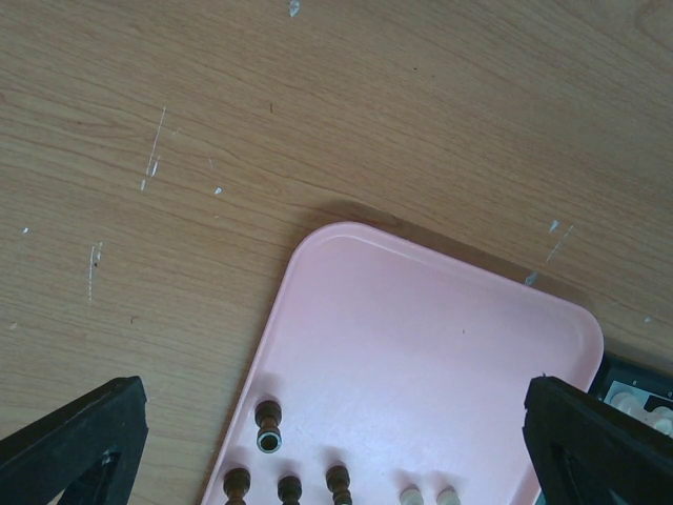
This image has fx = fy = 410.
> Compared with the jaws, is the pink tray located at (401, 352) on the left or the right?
Hmm, right.
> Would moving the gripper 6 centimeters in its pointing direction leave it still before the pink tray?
yes
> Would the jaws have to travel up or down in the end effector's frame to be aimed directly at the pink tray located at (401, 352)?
Move down.
